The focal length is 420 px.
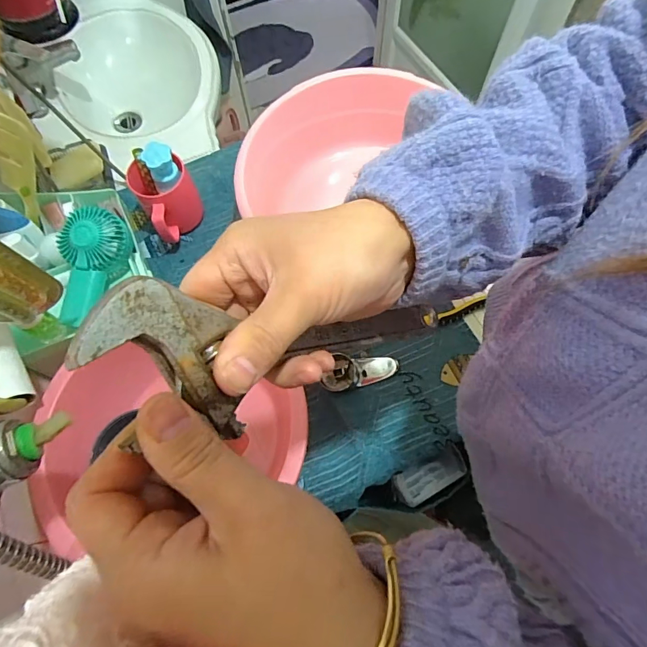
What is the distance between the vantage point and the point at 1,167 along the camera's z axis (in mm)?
526

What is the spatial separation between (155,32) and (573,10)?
3.253ft

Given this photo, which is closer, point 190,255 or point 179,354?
point 179,354

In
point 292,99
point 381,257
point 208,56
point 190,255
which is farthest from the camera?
point 208,56

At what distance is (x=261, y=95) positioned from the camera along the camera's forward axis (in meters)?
1.876

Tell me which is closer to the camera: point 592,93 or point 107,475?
point 107,475

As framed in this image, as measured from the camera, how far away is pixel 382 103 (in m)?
0.627

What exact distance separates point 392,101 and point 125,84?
2.125ft

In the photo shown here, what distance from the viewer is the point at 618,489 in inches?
6.56

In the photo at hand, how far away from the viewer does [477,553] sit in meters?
0.184

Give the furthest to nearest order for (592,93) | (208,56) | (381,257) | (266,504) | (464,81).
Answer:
(464,81), (208,56), (592,93), (381,257), (266,504)

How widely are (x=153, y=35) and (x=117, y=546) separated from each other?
108.4 centimetres

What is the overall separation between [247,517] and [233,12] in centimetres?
235.1

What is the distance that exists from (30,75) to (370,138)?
65.7cm

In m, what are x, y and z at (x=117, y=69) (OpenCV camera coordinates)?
(-0.441, -0.544, 0.897)

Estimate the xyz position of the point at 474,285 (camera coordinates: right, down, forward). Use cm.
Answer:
(8.4, -2.1, 23.2)

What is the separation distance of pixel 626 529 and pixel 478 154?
6.54 inches

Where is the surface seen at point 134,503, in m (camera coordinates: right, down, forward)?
(-0.065, 0.062, 0.145)

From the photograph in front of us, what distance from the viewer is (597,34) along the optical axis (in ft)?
0.741

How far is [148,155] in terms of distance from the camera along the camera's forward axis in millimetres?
548

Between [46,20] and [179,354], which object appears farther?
[46,20]

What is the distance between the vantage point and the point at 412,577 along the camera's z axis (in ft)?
0.539

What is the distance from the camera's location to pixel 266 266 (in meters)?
0.187
